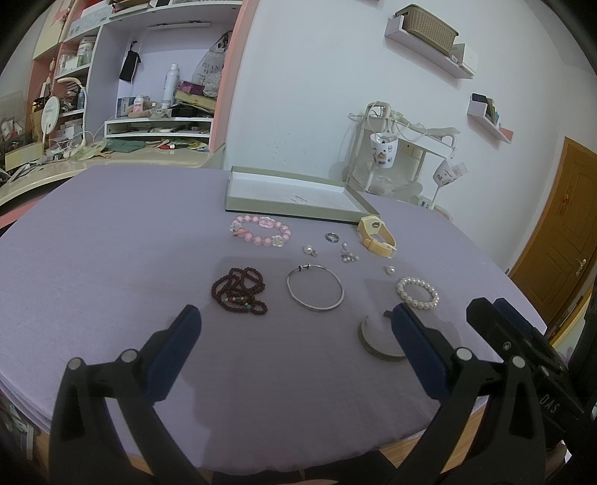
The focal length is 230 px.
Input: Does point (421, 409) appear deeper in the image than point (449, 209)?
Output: no
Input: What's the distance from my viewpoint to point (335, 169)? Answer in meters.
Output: Around 1.058m.
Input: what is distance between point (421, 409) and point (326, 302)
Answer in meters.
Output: Close to 0.156m.
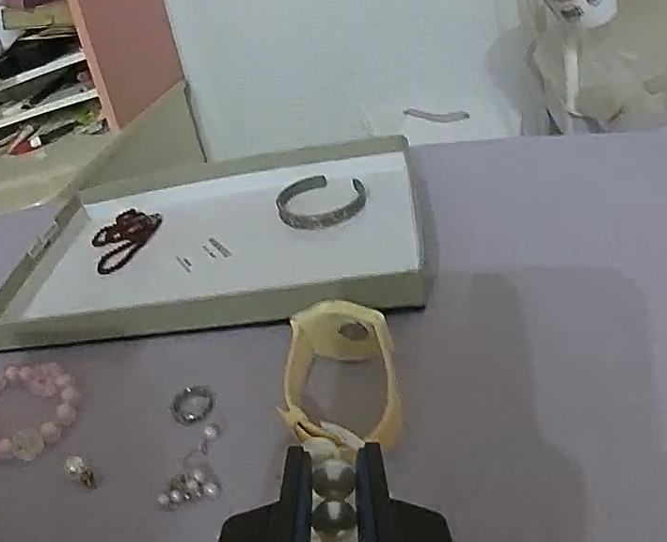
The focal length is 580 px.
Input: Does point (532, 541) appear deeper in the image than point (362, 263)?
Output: no
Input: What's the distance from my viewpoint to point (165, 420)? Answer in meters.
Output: Around 0.279m.
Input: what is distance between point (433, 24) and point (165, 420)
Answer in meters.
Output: Close to 0.770m.
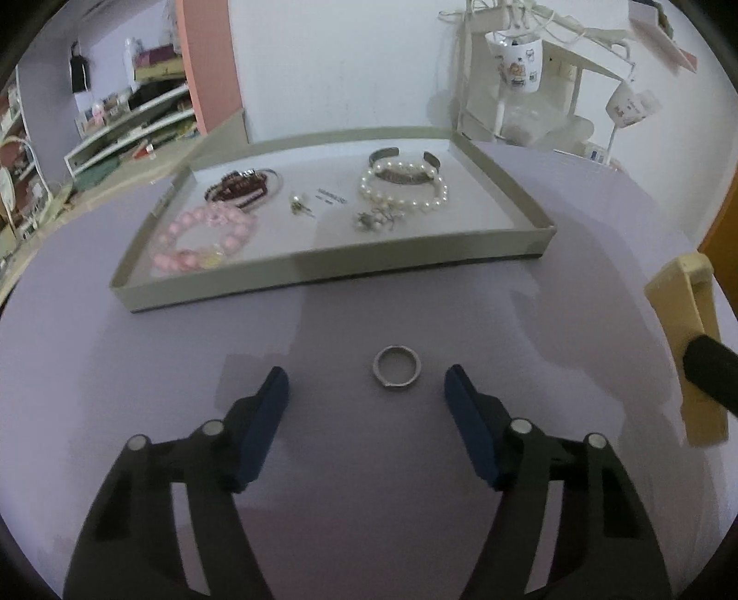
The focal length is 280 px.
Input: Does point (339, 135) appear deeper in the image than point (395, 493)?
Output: yes
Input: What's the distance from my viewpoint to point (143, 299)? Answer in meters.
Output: Around 0.138m.
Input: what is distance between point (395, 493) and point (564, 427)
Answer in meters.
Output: Close to 0.086m.
